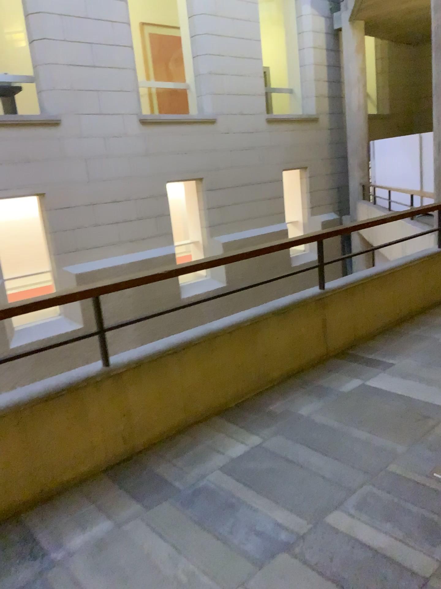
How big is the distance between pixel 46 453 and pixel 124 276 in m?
0.96

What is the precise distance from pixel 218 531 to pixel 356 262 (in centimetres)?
308

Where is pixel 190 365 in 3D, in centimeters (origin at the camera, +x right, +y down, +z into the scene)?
(-17, 46, 289)

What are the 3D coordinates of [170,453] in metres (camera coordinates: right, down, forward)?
(-0.26, 0.88, 2.60)

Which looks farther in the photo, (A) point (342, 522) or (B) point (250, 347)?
(B) point (250, 347)

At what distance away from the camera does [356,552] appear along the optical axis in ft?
5.88

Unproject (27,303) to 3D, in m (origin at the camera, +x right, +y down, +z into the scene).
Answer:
(-0.90, 0.07, 2.31)

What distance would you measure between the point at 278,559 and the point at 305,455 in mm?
703

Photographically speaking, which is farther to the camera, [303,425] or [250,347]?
[250,347]

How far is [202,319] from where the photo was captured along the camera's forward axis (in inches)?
126

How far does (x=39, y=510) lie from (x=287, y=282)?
2273mm

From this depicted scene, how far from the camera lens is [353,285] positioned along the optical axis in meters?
3.96

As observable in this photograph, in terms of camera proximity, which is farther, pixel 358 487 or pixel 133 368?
pixel 133 368

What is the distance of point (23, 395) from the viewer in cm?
225

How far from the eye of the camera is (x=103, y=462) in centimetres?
254

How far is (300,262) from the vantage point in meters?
3.71

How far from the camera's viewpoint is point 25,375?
2402 millimetres

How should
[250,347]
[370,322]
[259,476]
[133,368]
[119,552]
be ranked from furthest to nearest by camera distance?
1. [370,322]
2. [250,347]
3. [133,368]
4. [259,476]
5. [119,552]

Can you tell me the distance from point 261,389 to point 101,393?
3.90ft

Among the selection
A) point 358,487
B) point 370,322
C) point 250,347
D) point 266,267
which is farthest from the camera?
point 370,322

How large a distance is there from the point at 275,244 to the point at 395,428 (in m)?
1.41

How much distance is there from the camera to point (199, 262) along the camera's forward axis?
9.63 feet

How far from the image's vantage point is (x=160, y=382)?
276 centimetres
